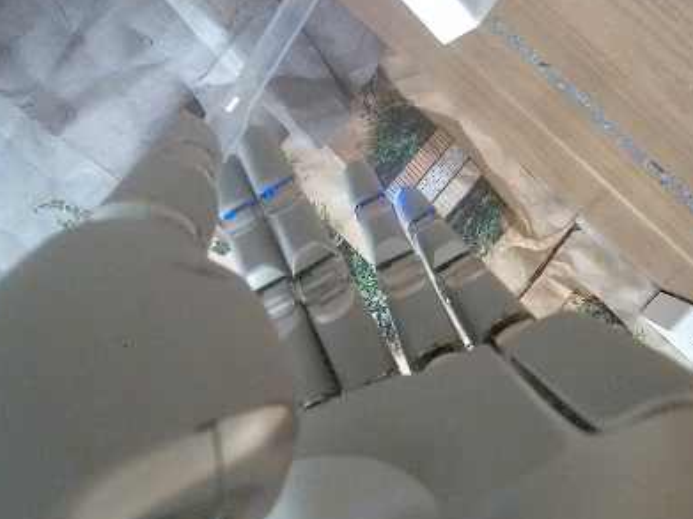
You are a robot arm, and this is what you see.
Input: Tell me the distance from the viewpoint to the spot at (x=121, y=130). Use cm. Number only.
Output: 64.0
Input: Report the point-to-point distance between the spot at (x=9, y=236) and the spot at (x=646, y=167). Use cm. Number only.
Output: 87.9
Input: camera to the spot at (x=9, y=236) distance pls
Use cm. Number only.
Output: 69.0
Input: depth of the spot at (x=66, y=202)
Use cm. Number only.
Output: 67.3
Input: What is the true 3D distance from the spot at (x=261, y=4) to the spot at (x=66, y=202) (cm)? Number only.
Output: 42.4
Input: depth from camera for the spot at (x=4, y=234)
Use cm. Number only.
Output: 69.1
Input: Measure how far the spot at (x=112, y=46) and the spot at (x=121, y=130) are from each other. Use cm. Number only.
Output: 10.5
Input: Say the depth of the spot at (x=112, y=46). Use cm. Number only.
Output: 60.8
